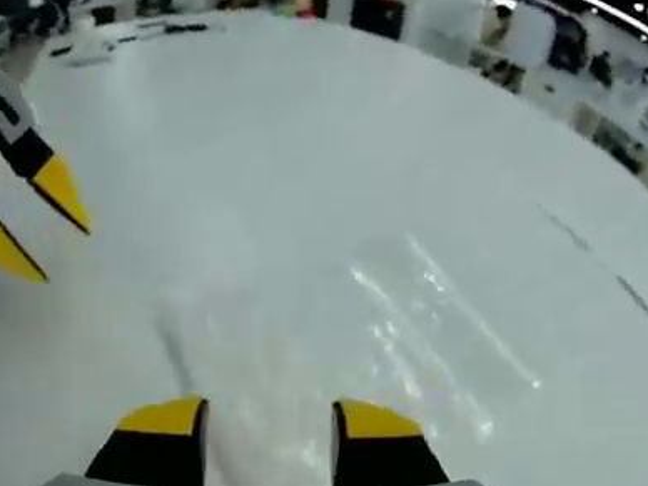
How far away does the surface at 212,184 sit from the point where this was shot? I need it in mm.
309
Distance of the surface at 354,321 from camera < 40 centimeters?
Yep
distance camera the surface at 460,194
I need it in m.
0.369
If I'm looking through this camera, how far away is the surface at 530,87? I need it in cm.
162.2
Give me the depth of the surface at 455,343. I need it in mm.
225
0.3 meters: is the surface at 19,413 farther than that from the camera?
Nope
